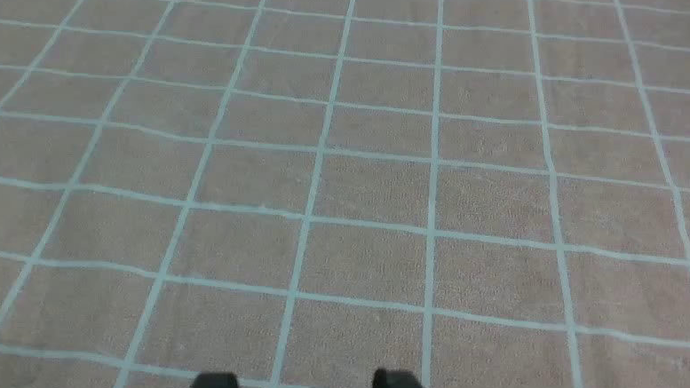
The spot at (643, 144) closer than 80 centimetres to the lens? yes
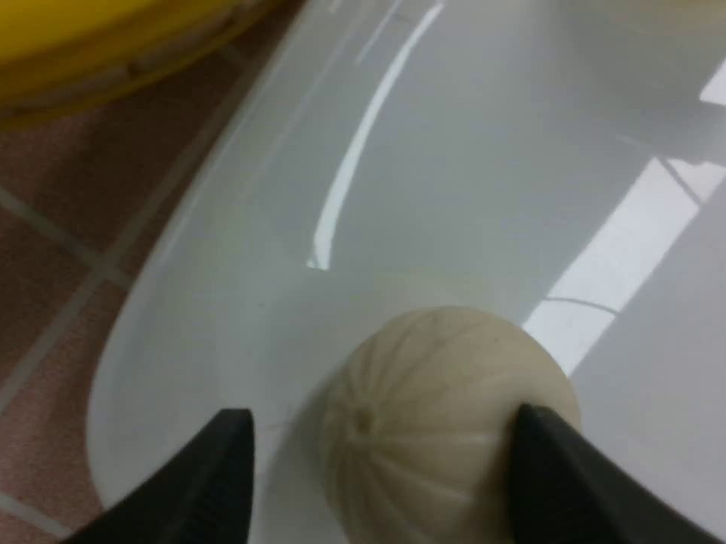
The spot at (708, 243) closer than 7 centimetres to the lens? no
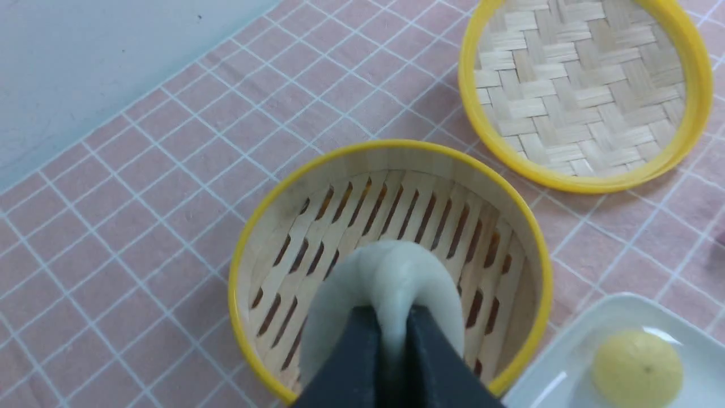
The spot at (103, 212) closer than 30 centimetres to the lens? no
